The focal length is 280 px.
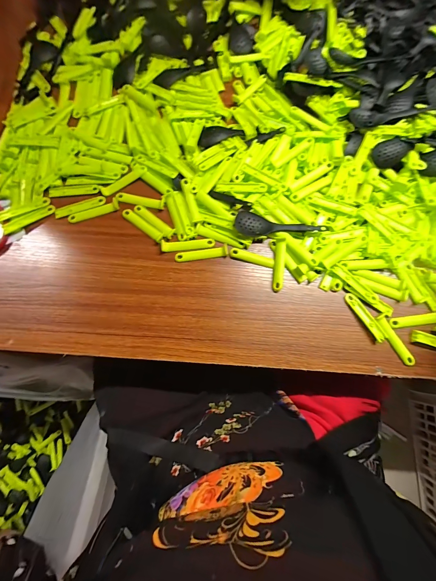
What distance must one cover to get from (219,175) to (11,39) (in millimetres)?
416

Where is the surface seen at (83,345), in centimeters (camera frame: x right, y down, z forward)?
(-18.2, 7.4, 37.1)

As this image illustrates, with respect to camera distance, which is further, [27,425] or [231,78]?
[27,425]

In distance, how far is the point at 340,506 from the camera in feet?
0.773

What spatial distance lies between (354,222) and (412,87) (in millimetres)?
253

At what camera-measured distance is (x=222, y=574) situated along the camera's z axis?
0.192m

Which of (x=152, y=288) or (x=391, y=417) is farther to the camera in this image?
(x=391, y=417)

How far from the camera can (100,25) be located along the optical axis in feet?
1.617

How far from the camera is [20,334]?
14.91 inches

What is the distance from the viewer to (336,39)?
0.472m

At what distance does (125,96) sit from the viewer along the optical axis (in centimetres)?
46.4

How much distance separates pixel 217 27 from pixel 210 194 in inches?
13.26

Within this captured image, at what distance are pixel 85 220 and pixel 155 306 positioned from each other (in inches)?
6.84

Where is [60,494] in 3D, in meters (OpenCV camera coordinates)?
(-0.318, 0.411, 0.556)

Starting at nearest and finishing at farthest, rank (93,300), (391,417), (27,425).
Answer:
(93,300) < (27,425) < (391,417)

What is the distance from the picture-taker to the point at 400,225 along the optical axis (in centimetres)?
40.2

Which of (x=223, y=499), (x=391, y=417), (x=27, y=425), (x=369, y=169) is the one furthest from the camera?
(x=391, y=417)

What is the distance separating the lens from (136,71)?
18.41 inches

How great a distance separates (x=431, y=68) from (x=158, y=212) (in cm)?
51.2

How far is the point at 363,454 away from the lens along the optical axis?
1.295ft

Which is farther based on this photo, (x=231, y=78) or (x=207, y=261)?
(x=231, y=78)

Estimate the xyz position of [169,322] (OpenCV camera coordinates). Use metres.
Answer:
(-0.067, 0.044, 0.380)

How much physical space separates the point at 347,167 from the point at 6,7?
598 millimetres
